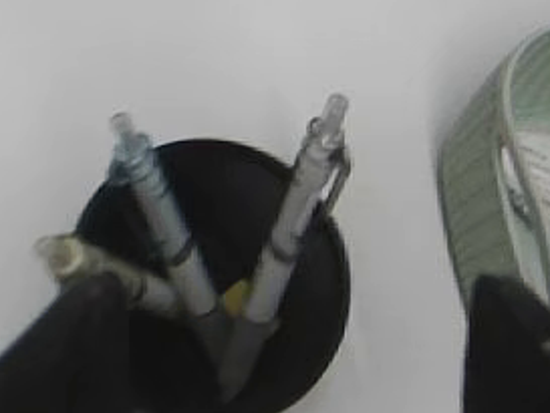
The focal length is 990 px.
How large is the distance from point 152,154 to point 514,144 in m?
0.122

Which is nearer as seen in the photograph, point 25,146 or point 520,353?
point 520,353

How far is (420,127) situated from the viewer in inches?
16.94

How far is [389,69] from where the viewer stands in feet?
1.421

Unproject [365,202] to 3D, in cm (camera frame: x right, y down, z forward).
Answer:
(3.8, -0.2, 41.7)

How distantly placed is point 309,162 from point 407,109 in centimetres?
16.6

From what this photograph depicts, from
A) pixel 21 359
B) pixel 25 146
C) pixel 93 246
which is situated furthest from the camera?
pixel 25 146

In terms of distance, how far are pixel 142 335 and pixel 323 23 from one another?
0.182 m

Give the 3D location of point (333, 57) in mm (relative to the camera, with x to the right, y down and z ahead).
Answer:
(26, -65, 428)

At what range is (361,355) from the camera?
1.320 feet

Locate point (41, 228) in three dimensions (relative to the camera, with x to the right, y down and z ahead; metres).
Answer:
(-0.089, 0.008, 0.382)

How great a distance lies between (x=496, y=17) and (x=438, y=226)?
0.106m

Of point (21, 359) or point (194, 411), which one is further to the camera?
point (194, 411)

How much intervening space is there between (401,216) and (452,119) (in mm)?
51

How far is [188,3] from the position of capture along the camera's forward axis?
417mm

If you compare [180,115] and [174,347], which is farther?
[180,115]

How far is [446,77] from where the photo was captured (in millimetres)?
439

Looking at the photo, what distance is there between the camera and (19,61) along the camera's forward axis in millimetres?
393

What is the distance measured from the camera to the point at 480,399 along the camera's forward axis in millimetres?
114

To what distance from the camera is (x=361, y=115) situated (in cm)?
42.5

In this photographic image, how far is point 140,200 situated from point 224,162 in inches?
1.14

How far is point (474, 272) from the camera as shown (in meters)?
0.390

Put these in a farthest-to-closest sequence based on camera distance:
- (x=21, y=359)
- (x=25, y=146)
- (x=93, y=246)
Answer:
1. (x=25, y=146)
2. (x=93, y=246)
3. (x=21, y=359)
